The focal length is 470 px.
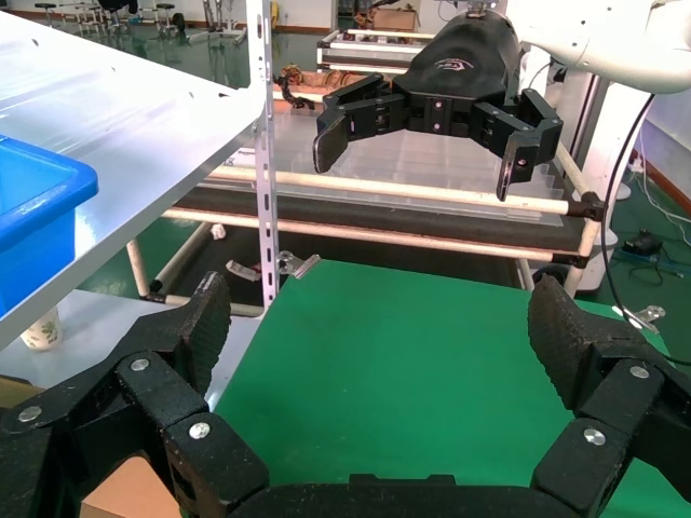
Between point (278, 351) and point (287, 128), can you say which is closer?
point (278, 351)

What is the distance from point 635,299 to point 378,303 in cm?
199.9

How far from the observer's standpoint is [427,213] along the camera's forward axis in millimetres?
1061

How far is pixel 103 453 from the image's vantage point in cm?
10.1

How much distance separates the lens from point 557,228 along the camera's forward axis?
100.2cm

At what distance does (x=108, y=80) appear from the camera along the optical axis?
0.61 meters

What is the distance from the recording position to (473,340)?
0.68 m

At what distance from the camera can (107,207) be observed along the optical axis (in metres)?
0.39

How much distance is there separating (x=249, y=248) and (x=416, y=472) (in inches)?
49.57

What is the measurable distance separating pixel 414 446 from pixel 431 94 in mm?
386

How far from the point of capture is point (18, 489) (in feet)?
0.25

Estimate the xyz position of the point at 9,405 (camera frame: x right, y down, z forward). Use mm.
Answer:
(-459, 200, 644)

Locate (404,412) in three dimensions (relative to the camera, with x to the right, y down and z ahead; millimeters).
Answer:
(71, 186, 564)

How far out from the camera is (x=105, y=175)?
43.2 centimetres

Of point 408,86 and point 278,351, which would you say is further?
point 278,351

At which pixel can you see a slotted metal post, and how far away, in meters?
[266,162], 0.654 meters

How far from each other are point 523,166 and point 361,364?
40.1 cm

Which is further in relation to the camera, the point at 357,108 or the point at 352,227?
the point at 352,227
